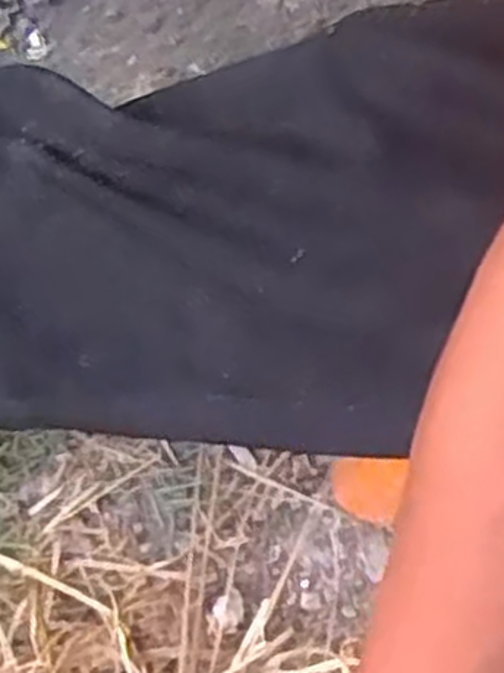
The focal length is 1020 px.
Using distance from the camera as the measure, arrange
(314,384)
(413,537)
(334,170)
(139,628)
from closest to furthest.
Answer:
(413,537) < (334,170) < (314,384) < (139,628)

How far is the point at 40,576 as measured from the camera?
60.6 centimetres

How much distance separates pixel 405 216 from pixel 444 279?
27 mm

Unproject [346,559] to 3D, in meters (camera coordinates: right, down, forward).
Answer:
(0.054, 0.124, 0.591)

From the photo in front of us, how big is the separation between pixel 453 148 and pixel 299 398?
0.399 ft

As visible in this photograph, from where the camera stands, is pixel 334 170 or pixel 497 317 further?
pixel 334 170

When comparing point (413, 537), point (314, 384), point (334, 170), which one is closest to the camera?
point (413, 537)

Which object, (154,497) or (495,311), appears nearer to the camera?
(495,311)

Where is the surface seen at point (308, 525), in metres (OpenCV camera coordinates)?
(0.033, 0.107, 0.599)

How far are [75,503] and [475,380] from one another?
0.374 metres

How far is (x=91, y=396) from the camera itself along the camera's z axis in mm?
469

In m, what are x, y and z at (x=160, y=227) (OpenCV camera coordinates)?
(-0.036, -0.043, 0.406)

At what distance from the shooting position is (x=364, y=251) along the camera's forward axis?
0.368 meters

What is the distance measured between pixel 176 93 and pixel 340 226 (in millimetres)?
106

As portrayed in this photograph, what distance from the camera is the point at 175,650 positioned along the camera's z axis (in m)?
0.587

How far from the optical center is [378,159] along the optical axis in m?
0.357

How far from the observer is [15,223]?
1.475ft

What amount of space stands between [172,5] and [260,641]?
0.471 m

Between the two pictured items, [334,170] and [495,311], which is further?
[334,170]

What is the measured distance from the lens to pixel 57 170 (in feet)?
1.403

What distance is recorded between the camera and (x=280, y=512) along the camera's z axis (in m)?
0.609

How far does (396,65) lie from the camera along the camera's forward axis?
0.354 m

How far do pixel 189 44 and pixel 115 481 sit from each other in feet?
1.102
